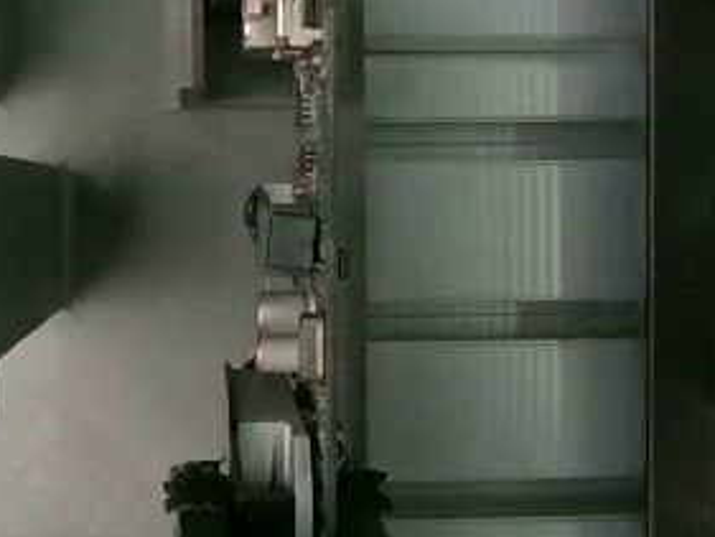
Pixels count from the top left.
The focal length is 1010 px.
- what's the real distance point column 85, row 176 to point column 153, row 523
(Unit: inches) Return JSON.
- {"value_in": 3.0}
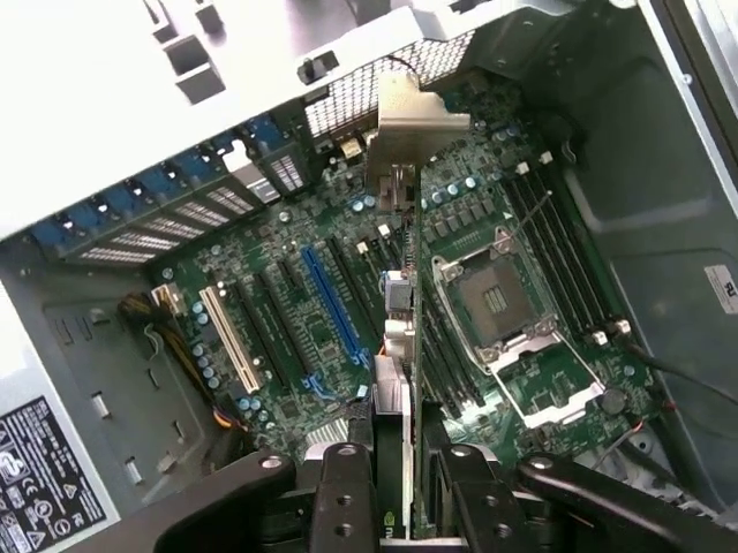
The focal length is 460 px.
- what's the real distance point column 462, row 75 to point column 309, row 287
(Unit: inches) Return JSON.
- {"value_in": 7.7}
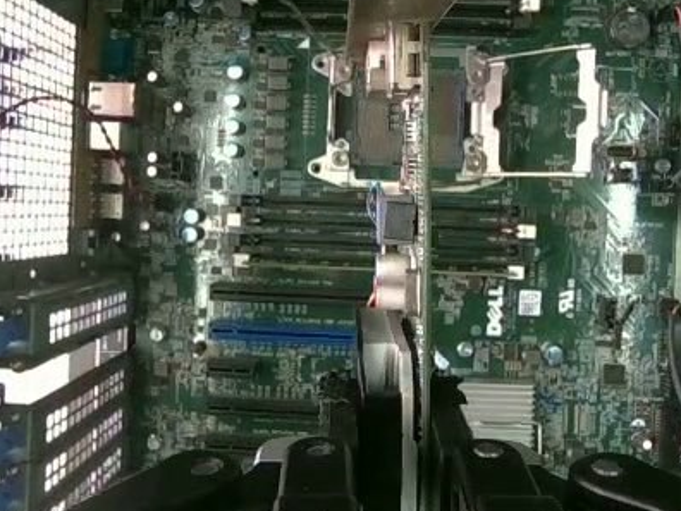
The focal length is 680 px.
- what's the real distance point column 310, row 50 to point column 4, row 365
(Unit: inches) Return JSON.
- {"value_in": 8.2}
